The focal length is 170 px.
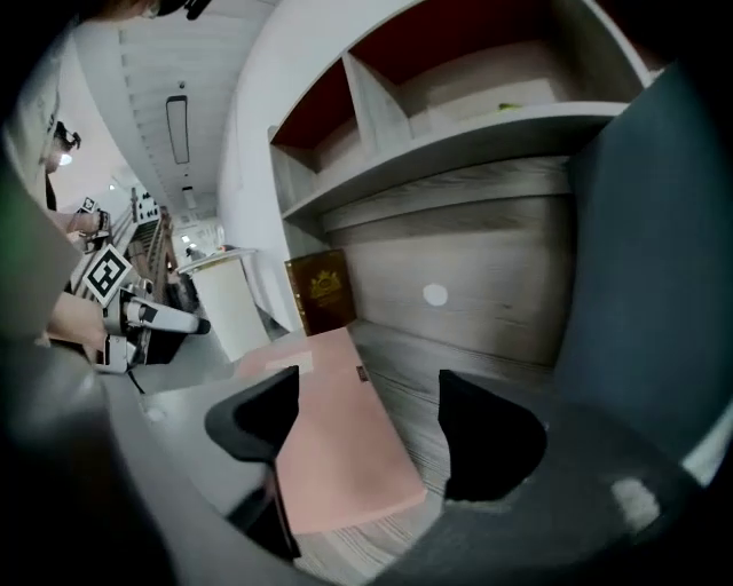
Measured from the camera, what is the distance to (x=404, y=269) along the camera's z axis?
36.7cm

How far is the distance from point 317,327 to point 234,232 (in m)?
2.35

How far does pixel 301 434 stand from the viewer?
0.495ft

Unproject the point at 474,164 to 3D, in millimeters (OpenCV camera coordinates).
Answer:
(154, -174, 193)

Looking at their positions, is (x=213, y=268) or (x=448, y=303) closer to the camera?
(x=448, y=303)

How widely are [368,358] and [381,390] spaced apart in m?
0.09

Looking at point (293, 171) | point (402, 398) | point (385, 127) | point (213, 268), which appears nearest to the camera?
point (385, 127)

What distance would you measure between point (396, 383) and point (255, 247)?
4.859 feet

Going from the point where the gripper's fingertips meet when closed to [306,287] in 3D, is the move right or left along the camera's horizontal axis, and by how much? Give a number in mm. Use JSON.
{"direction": "left", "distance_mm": 142}

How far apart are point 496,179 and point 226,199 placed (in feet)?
9.26

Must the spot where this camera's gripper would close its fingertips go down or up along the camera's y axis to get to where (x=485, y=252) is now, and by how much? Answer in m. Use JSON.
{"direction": "up", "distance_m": 0.108}

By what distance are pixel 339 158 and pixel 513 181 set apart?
385mm

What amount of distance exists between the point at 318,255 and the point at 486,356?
0.44m

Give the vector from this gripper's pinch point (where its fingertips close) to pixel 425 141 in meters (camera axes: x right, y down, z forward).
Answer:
(0.065, -0.197, 0.030)

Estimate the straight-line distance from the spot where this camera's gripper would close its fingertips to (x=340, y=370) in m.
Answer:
0.17

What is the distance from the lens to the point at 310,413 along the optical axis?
0.18m

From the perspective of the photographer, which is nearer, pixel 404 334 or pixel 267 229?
pixel 404 334

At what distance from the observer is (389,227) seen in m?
0.35

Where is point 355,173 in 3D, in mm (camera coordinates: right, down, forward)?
(-15, -150, 206)

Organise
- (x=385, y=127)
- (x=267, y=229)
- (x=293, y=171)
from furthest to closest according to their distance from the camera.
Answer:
(x=267, y=229) > (x=293, y=171) > (x=385, y=127)

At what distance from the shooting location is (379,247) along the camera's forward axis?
39.2cm

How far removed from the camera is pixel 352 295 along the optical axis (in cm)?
51.8

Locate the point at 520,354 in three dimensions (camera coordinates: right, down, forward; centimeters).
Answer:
(27.8, 12.3, 24.0)

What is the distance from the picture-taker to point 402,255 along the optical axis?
14.14 inches

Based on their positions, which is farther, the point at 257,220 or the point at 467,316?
the point at 257,220

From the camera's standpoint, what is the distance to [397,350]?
0.36 metres

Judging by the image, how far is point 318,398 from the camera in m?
0.20
